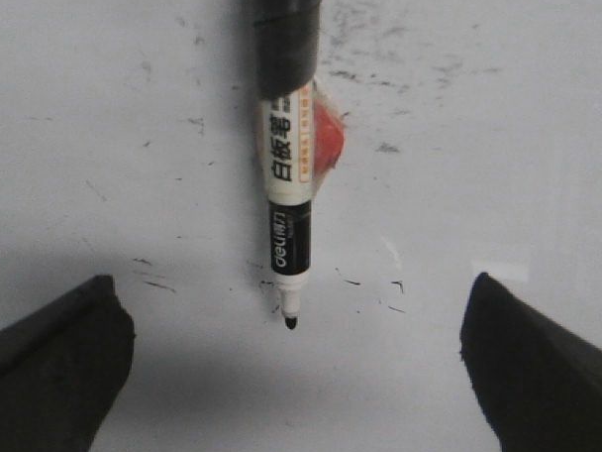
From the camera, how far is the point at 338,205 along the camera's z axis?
0.596ft

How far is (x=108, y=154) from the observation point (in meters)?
0.17

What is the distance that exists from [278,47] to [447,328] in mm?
142

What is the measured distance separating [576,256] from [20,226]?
0.22m

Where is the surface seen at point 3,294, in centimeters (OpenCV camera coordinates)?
(-12.8, 3.0, 21.3)

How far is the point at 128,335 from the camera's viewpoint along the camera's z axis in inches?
4.22

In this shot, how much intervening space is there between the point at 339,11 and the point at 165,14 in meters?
0.05

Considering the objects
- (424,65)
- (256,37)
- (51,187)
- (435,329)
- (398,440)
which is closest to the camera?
(256,37)

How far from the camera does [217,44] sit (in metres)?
0.15

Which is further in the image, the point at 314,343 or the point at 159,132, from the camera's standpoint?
the point at 314,343

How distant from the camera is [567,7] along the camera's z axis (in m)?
0.14

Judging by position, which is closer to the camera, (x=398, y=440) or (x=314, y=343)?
(x=314, y=343)

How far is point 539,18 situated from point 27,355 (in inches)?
6.19

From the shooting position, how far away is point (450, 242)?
0.19m

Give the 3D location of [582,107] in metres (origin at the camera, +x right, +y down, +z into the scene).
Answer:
(0.093, -0.039, 0.159)

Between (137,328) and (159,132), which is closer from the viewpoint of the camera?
(159,132)

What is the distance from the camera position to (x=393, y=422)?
0.25 meters

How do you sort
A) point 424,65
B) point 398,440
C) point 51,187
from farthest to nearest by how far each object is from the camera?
point 398,440 → point 51,187 → point 424,65

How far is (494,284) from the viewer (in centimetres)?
10.2

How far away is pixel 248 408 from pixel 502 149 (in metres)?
0.17

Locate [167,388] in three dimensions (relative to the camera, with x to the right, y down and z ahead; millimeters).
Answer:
(-65, 79, 242)

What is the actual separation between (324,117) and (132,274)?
0.353 feet

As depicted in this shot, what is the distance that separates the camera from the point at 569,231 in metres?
0.18
